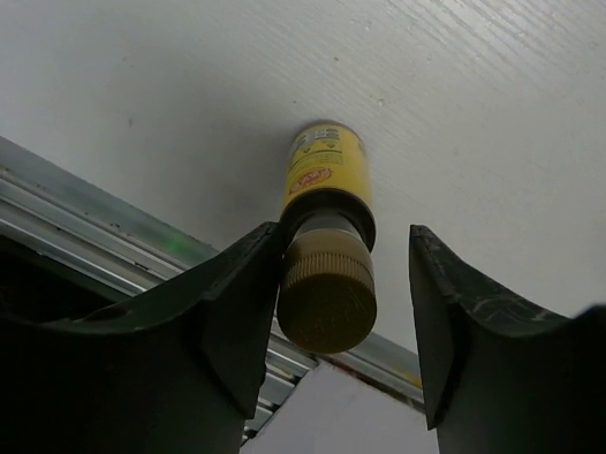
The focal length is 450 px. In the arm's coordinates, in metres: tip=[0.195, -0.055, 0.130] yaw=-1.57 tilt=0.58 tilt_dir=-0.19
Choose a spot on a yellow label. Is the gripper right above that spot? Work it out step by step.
Yellow label: pixel (326, 154)
Spot straight below the gripper: (343, 232)
Gap right in the image ≈ -0.003 m
Gap up in the image ≈ 0.013 m
Image right, in the arm's axes = (cos(yaw), sin(yaw)) = (cos(-1.57), sin(-1.57)) = (0.001, -1.000)
Image up, in the arm's axes = (-sin(yaw), cos(yaw)) = (1.000, 0.001)
Move = gap right × image right + gap up × image up = -0.003 × (0.001, -1.000) + 0.013 × (1.000, 0.001) = (0.013, 0.003) m
Goal = tip + move = (0.195, -0.055) + (0.013, 0.003) = (0.208, -0.052) m
Distance to move = √(0.013² + 0.003²) = 0.013 m
Lined up (within 0.02 m)? 0.013 < 0.02, so yes
